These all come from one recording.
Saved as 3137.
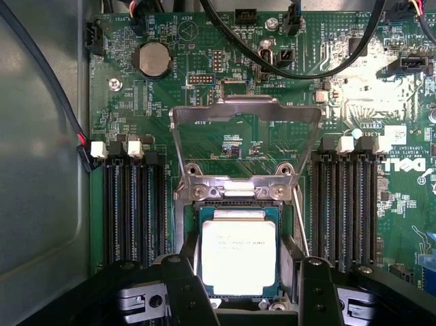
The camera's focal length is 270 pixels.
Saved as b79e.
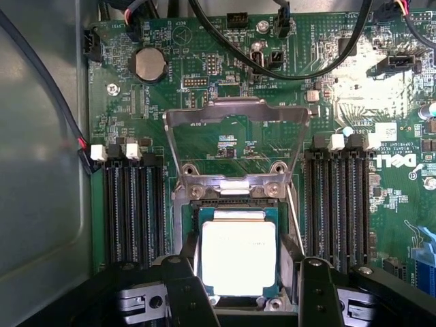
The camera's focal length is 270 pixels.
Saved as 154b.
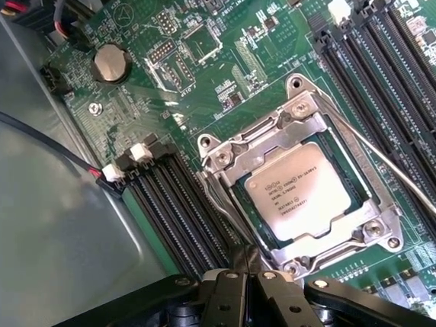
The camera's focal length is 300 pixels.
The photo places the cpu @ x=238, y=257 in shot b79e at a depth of 141 millimetres.
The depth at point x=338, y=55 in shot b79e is 164 millimetres.
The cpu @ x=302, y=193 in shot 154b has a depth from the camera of 149 millimetres.
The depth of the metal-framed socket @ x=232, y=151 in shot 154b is 158 millimetres.
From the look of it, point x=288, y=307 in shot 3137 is 155 millimetres from the camera.
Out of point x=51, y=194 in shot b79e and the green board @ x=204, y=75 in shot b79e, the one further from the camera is the green board @ x=204, y=75 in shot b79e.
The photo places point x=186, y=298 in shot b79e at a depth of 79 millimetres.
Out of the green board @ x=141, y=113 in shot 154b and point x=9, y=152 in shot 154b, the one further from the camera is the green board @ x=141, y=113 in shot 154b.
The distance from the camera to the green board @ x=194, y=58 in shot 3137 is 161 millimetres.
